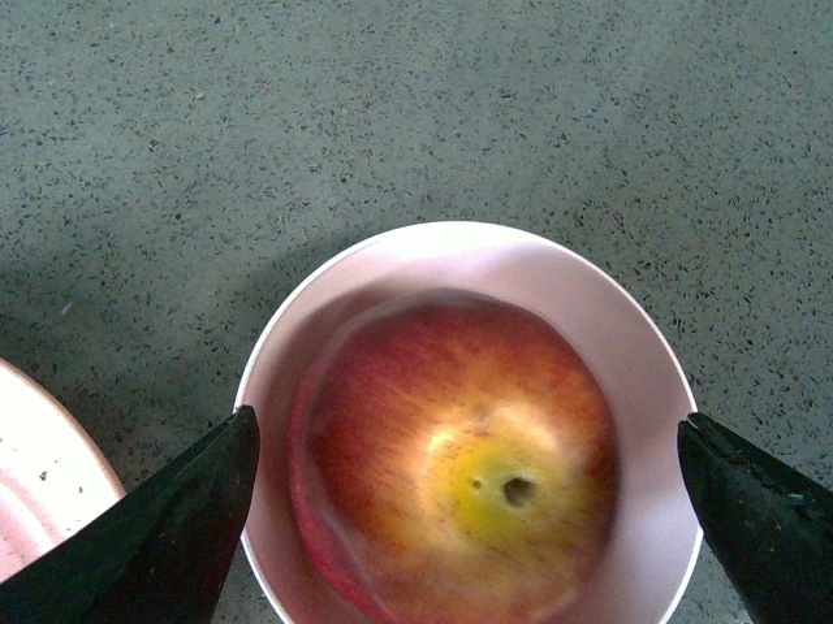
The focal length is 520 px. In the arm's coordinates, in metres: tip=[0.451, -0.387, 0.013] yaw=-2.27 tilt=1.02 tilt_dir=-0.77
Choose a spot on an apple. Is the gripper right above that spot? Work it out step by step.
Apple: pixel (456, 468)
Spot straight below the gripper: (456, 434)
Gap right in the image ~ -0.001 m
Gap up in the image ~ -0.007 m
Image right, in the arm's axes = (cos(yaw), sin(yaw)) = (cos(-2.27), sin(-2.27)) = (-0.644, -0.765)
Image up, in the arm's axes = (-sin(yaw), cos(yaw)) = (0.765, -0.644)
Move = gap right * image right + gap up * image up = -0.001 * (-0.644, -0.765) + (-0.007) * (0.765, -0.644) = (-0.005, 0.005) m
Target = tip + move = (0.451, -0.387) + (-0.005, 0.005) = (0.446, -0.382) m
Length of the move = sqrt((-0.005)**2 + 0.005**2) = 0.007 m
Lined up (within 0.02 m)? 0.007 < 0.02, so yes
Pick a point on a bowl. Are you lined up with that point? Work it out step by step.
Bowl: pixel (518, 267)
Spot straight below the gripper: (456, 434)
Gap right in the image ~ 0.018 m
Gap up in the image ~ 0.047 m
Image right, in the arm's axes = (cos(yaw), sin(yaw)) = (cos(-2.27), sin(-2.27)) = (-0.644, -0.765)
Image up, in the arm's axes = (-sin(yaw), cos(yaw)) = (0.765, -0.644)
Move = gap right * image right + gap up * image up = 0.018 * (-0.644, -0.765) + 0.047 * (0.765, -0.644) = (0.024, -0.044) m
Target = tip + move = (0.451, -0.387) + (0.024, -0.044) = (0.475, -0.431) m
Length of the move = sqrt(0.024**2 + (-0.044)**2) = 0.050 m
Lined up (within 0.02 m)? 0.050 >= 0.02, so no
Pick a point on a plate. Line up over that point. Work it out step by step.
Plate: pixel (59, 484)
Spot straight below the gripper: (456, 434)
Gap right in the image ~ -0.096 m
Gap up in the image ~ -0.006 m
Image right, in the arm's axes = (cos(yaw), sin(yaw)) = (cos(-2.27), sin(-2.27)) = (-0.644, -0.765)
Image up, in the arm's axes = (-sin(yaw), cos(yaw)) = (0.765, -0.644)
Move = gap right * image right + gap up * image up = -0.096 * (-0.644, -0.765) + (-0.006) * (0.765, -0.644) = (0.057, 0.077) m
Target = tip + move = (0.451, -0.387) + (0.057, 0.077) = (0.508, -0.310) m
Length of the move = sqrt(0.057**2 + 0.077**2) = 0.096 m
Lined up to begin with (within 0.02 m)? 0.096 >= 0.02, so no
